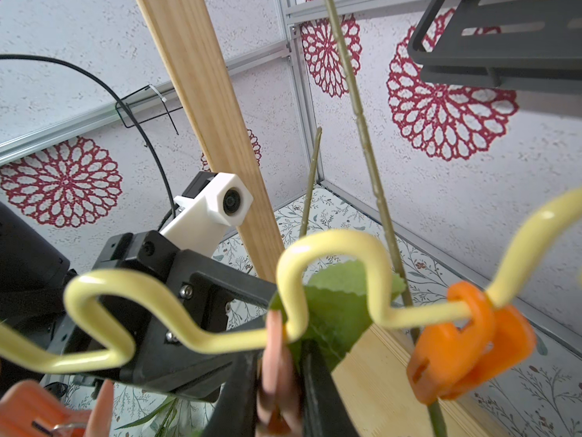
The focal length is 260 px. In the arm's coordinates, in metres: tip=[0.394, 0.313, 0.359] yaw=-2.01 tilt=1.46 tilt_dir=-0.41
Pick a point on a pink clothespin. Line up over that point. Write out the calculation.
Pink clothespin: at (271, 378)
Where the gripper would land: (280, 357)
Error right in the picture: about 0.001 m
Error up in the picture: about -0.013 m
Picture right, in the arm's axes = (cos(yaw), sin(yaw)) = (cos(-2.01), sin(-2.01)) = (-0.425, -0.905)
Picture up, in the arm's axes = (-sin(yaw), cos(yaw)) = (0.905, -0.425)
Move = error right * picture right + error up * picture up = 0.001 * (-0.425, -0.905) + (-0.013) * (0.905, -0.425) = (-0.012, 0.005) m
New position = tip + move = (0.394, 0.313) + (-0.012, 0.005) = (0.382, 0.318) m
Length of the move = sqrt((-0.012)^2 + 0.005^2) = 0.013 m
Lined up before the move (within 0.02 m)? 0.013 < 0.02, so yes
